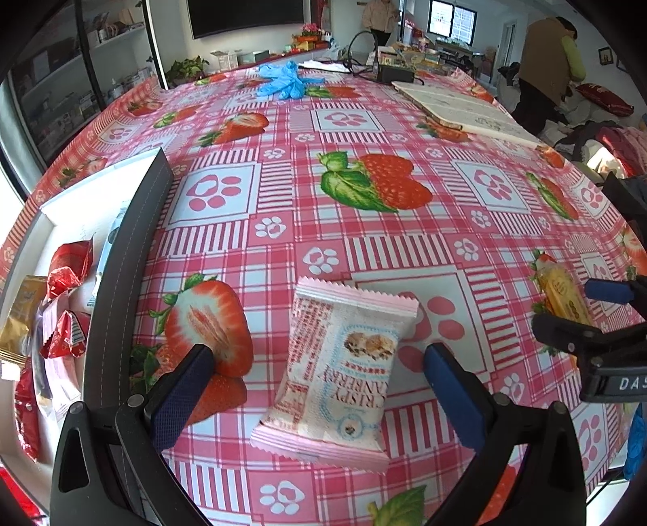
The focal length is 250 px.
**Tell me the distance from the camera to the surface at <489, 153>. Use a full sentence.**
The range from the camera to the surface at <489, 153> is 8.8 in.

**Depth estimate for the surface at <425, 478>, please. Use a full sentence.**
The surface at <425, 478> sits 3.1 in from the camera.

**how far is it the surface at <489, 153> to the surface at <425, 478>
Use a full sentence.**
Measured point to point, the surface at <489, 153> and the surface at <425, 478> are 12.9 in apart.

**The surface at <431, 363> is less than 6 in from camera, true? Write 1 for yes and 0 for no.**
1

